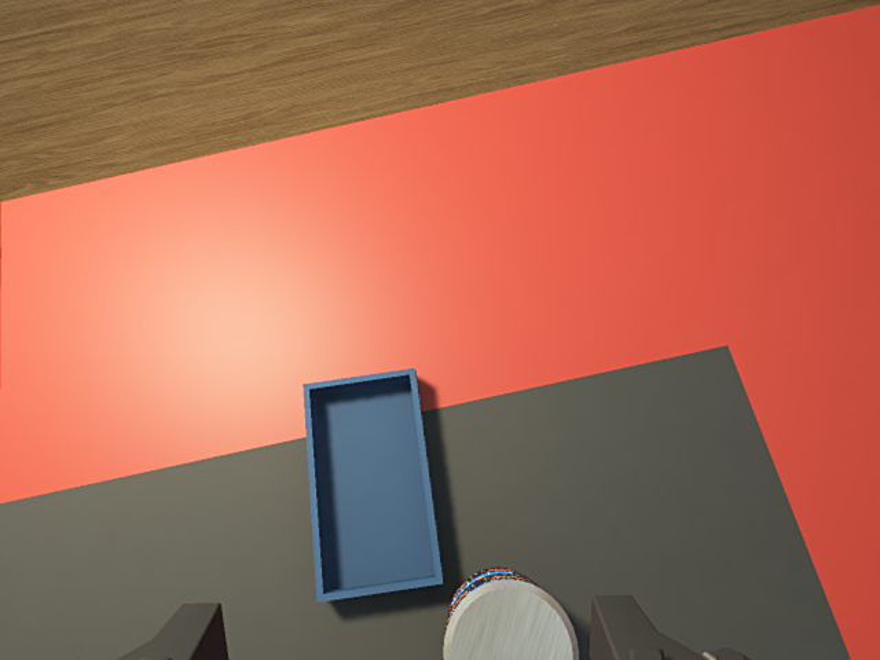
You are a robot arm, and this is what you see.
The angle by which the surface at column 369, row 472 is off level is 0 deg.
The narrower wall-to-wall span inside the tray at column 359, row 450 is 79 mm.
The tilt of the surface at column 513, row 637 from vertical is 90 deg.
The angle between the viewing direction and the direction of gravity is 19 deg.
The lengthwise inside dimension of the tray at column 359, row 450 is 147 mm.
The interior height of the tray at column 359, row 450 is 22 mm.
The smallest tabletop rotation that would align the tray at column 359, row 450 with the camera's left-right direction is 82 deg.
